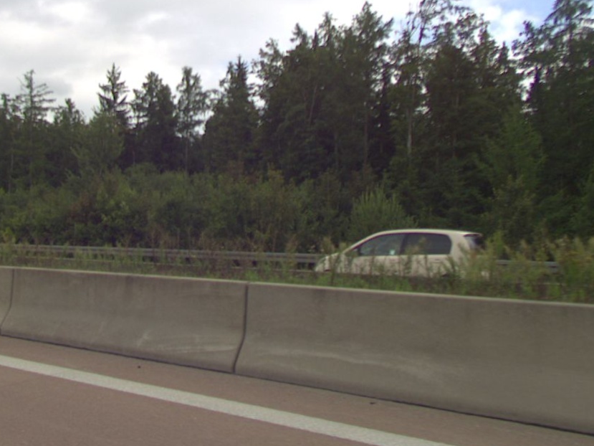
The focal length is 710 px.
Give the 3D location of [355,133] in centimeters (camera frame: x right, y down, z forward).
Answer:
(559, -877, 7450)

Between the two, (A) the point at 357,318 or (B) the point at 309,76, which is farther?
(B) the point at 309,76

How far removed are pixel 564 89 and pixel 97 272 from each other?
245 feet

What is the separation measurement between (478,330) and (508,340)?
215 millimetres

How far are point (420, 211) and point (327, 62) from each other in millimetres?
18731

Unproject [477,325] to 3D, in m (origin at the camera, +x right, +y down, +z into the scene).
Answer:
(1.30, 0.74, 5.75)

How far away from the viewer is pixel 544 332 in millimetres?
5575

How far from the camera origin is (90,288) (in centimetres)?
780

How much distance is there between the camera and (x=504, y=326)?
5696 millimetres

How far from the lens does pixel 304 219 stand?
48.2 metres

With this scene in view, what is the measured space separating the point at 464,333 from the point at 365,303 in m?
0.79

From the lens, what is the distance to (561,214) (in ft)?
207

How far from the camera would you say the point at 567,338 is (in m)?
5.45

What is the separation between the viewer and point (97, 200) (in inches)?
2197

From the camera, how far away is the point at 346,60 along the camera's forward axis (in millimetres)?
75885

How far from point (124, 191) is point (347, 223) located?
55.6 ft

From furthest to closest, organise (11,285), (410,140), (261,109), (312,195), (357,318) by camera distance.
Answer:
(261,109) → (410,140) → (312,195) → (11,285) → (357,318)

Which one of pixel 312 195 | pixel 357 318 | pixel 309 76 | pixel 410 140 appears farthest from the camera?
pixel 309 76

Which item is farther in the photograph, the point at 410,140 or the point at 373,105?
the point at 373,105

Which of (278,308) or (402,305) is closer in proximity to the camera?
(402,305)

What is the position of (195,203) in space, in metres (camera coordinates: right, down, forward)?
(-7.42, -1.34, 52.09)

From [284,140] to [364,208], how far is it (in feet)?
96.9

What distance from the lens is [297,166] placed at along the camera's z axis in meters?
75.2
